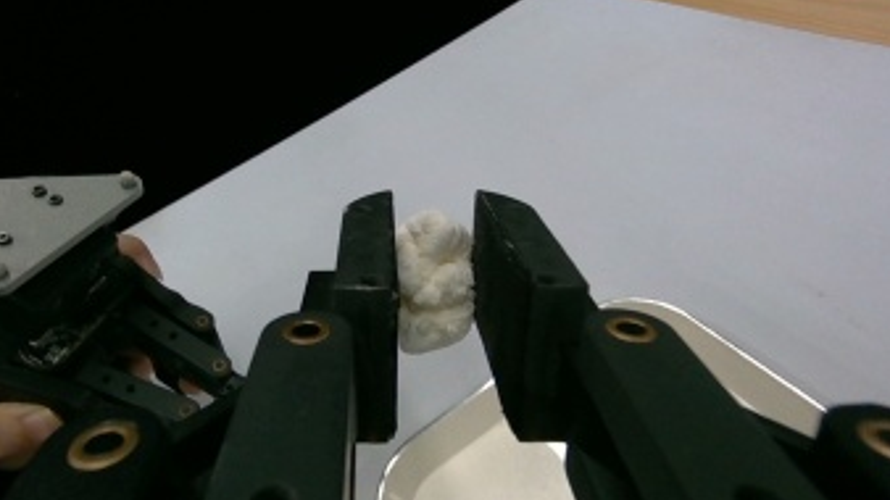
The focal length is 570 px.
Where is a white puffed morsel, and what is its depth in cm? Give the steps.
Location: (430, 238)
Endpoints: (433, 211), (436, 348)
Size in pixels = sqrt((436 - 433)**2 + (348 - 211)**2) = 137 px
Physical size ~ 2.5 cm
Distance from the camera = focal length * physical size / size in pixels = 570 * 2.5 / 137 = 10.4 cm
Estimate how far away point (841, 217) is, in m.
0.260
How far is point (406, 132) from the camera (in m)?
0.455
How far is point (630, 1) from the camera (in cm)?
48.6
